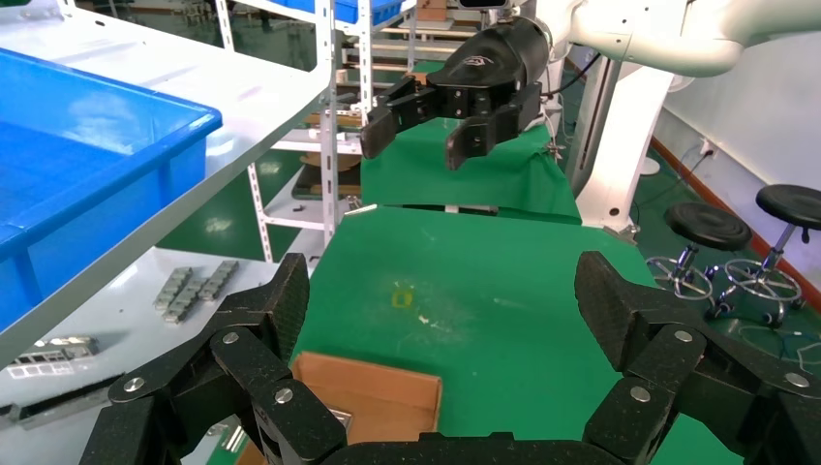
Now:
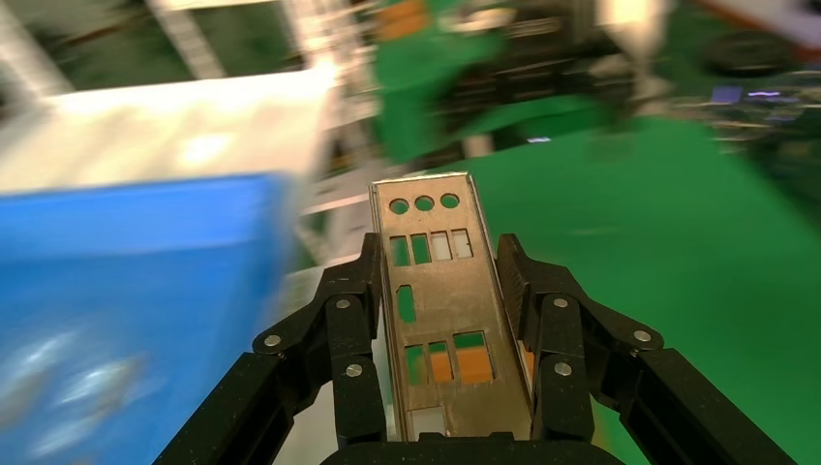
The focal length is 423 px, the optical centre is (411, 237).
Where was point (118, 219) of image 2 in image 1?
[55, 99]
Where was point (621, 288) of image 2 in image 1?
[517, 360]
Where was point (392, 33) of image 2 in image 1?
hidden
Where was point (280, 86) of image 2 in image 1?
[276, 75]
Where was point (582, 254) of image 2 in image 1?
[494, 320]
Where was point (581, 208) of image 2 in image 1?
[510, 282]
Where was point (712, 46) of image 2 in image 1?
[683, 207]
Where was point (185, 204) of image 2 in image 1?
[124, 107]
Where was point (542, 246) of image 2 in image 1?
[461, 302]
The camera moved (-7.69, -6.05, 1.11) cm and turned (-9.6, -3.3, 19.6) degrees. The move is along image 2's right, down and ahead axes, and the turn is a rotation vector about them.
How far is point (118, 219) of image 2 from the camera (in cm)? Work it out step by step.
Match in image 1: (55, 99)
Lens distortion: small
With the camera's turn undone = (55, 99) rotated by (9.6, 3.3, -19.6) degrees = (43, 153)
Disparity in x = 43 − 118 = -75 px
Pixels from centre = 43 − 411 = -368 px
Depth = (focal length × move right − pixels from centre × move ahead) / disparity = (423 × (-7.69) − (-368) × 1.11) / (-75) = (-3252.87 − (-408.48)) / (-75) = -2844.39 / (-75) = 37.9 cm
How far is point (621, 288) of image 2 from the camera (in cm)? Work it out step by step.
Match in image 1: (517, 360)
Lens distortion: small
With the camera's turn undone = (517, 360) rotated by (9.6, 3.3, -19.6) degrees = (563, 243)
Disparity in x = 563 − 621 = -58 px
Pixels from centre = 563 − 411 = 152 px
Depth = (focal length × move right − pixels from centre × move ahead) / disparity = (423 × (-7.69) − 152 × 1.11) / (-58) = (-3252.87 − 168.72) / (-58) = -3421.59 / (-58) = 59.0 cm
